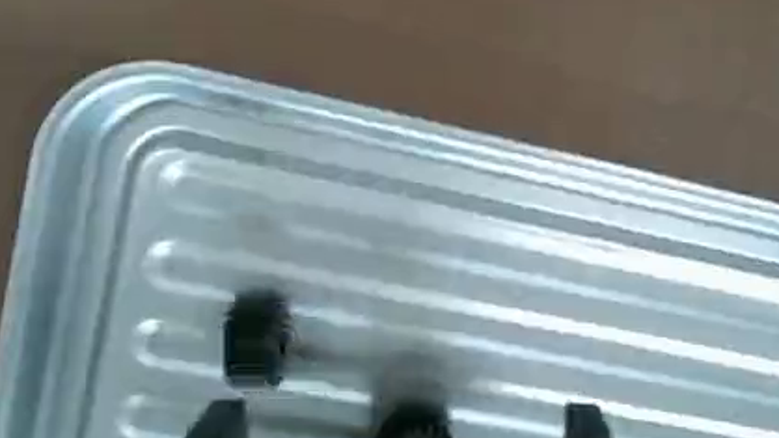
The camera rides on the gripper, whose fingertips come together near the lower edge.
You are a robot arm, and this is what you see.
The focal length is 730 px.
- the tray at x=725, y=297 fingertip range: 94 millimeters.
